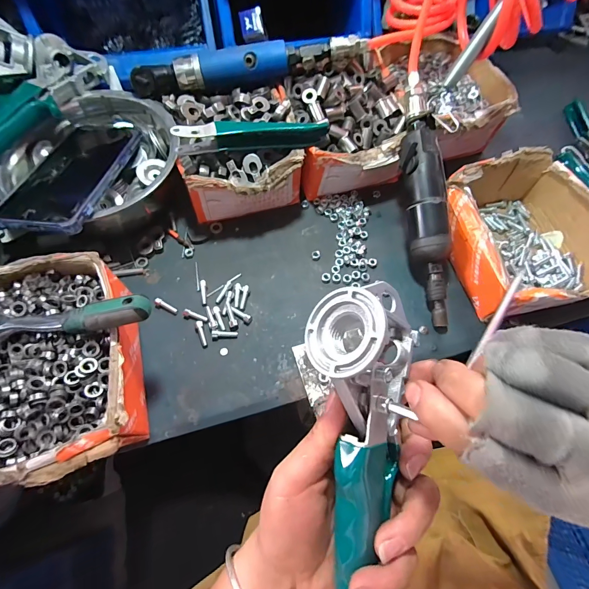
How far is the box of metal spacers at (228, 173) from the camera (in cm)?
39.2
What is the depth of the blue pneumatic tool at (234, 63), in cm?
37.7
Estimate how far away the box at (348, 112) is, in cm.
40.8
